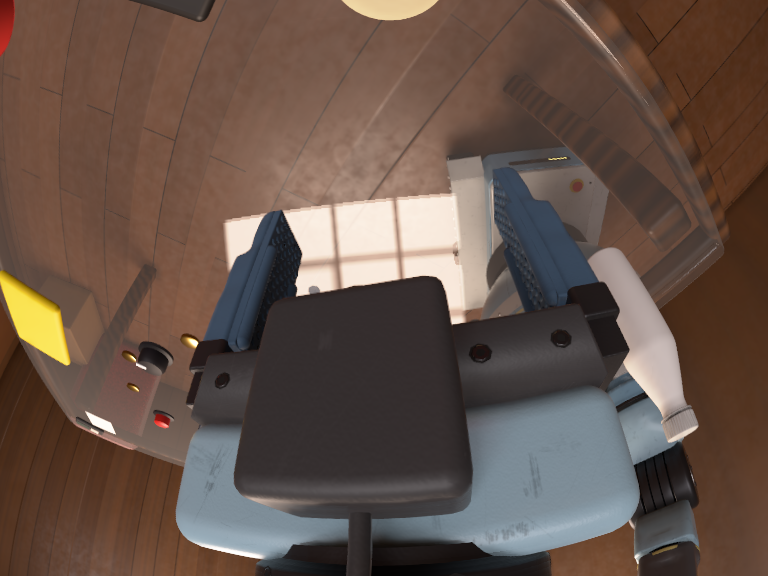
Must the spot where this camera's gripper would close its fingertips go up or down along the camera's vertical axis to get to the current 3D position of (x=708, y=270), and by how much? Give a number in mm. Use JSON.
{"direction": "up", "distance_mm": 49}

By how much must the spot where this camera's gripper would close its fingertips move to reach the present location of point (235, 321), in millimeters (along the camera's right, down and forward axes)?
(-51, 45, -49)

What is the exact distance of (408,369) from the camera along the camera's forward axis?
4.5 cm

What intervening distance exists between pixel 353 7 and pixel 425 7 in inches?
1.61

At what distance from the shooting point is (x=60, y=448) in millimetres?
1390

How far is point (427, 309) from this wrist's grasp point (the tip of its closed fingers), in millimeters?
110

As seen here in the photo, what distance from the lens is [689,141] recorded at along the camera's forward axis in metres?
0.23

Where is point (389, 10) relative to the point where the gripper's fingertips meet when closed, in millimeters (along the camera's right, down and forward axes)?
(0, -123, -1)

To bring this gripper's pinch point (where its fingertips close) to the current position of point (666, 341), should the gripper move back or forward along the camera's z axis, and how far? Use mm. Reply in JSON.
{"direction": "forward", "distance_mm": 67}

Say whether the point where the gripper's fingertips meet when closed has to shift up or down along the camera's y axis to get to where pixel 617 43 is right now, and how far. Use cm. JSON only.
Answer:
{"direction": "up", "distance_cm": 16.1}

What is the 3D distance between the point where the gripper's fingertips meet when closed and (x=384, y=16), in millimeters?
121

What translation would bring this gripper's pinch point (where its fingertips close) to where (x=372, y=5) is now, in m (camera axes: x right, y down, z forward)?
(-0.009, -0.126, -0.003)

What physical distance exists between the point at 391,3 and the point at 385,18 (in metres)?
0.01

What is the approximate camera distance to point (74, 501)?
1.26 metres

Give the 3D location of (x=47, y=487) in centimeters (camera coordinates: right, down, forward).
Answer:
(-213.1, 126.3, 117.7)

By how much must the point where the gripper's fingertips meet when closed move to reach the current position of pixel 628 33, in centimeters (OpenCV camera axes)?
(19.4, -17.0, 2.1)

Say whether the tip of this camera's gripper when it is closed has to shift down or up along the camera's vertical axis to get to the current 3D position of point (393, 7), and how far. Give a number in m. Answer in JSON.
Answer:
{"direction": "up", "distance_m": 0.125}

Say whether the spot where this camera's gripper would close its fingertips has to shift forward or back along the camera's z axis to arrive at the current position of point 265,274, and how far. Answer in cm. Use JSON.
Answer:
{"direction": "back", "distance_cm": 3.2}

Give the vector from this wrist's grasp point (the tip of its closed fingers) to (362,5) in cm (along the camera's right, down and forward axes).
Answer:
(-1.5, -12.6, -0.4)
